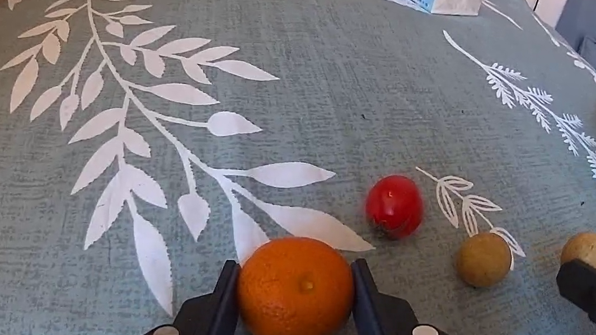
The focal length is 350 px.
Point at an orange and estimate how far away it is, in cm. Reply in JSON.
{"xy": [294, 287], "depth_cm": 9.8}
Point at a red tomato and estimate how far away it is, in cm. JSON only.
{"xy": [393, 207], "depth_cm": 13.9}
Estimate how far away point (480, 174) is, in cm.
18.5
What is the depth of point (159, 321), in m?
0.11
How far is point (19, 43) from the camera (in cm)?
19.7
